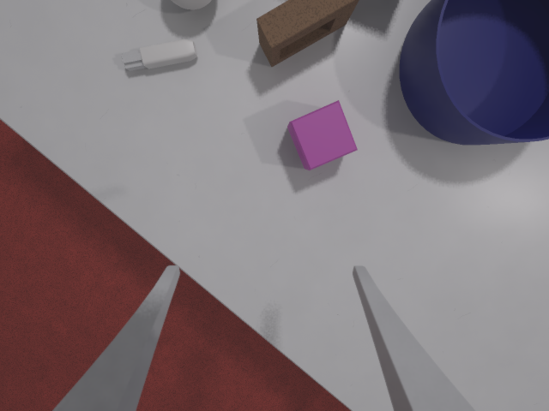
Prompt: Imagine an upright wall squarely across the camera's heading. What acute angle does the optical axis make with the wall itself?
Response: 9°.

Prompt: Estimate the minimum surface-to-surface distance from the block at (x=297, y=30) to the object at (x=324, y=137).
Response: 4.9 centimeters.

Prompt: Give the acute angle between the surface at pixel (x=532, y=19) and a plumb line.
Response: 90°.

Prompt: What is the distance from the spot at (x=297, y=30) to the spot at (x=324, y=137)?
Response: 7.3 centimeters.

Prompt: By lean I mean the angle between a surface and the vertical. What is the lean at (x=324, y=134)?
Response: 90°.

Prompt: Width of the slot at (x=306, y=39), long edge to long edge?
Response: 2.2 centimeters.

